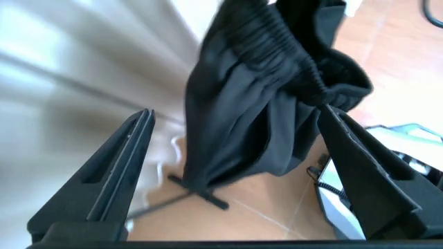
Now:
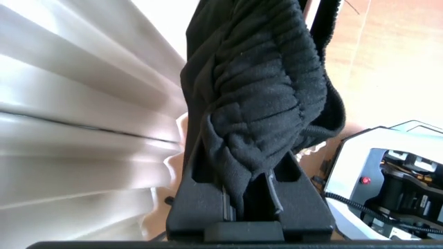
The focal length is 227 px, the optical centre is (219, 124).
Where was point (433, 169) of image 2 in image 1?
[427, 172]
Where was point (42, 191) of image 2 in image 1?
[63, 150]
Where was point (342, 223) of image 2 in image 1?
[332, 213]
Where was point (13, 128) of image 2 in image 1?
[44, 90]
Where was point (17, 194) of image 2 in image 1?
[43, 148]
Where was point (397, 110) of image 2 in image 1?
[402, 113]
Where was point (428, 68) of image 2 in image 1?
[438, 74]
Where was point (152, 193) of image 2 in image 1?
[158, 169]
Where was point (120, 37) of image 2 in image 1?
[142, 16]
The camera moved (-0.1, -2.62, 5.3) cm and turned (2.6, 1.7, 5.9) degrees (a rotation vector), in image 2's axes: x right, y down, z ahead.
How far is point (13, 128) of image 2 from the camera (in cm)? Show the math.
In image 1: (44, 90)
Lens distortion: small
Without the rotation = (44, 90) rotated by (-2.6, -1.7, -5.9) degrees = (32, 119)
Parallax in x = 32 - 13 = 19 px
Pixels from centre = 32 - 219 = -187 px
Depth = (focal length * move right - pixels from centre * move ahead) / parallax = (227 * (-0.1) - (-187) * 5.3) / 19 = (-22.7 - (-991.1)) / 19 = 968.4 / 19 = 51.0 cm
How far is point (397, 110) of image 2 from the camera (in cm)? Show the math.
In image 1: (402, 113)
Lens distortion: small
Without the rotation = (402, 113) rotated by (-2.6, -1.7, -5.9) degrees = (389, 106)
Parallax in x = 389 - 397 = -8 px, too small to triangulate
Depth ~ 112.2 cm
